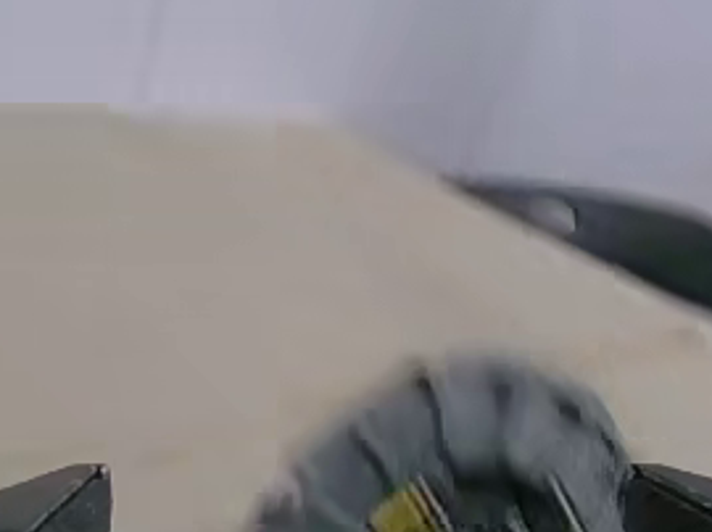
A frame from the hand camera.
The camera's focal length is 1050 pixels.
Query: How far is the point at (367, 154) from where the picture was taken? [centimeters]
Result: 85.8cm
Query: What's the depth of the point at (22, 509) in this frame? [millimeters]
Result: 80mm
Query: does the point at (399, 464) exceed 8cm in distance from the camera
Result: Yes
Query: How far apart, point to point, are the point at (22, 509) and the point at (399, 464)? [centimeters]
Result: 6.7cm
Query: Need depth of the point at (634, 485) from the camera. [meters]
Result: 0.104m
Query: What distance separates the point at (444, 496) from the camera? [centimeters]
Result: 13.9cm
